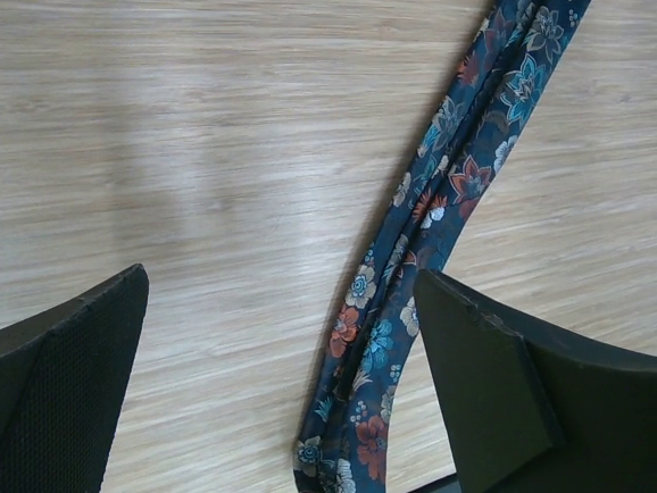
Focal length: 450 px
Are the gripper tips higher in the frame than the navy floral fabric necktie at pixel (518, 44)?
no
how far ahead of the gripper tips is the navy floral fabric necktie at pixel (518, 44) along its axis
about 16.4 cm
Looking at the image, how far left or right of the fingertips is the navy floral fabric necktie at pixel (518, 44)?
13.7 cm right
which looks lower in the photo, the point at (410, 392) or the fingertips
the point at (410, 392)
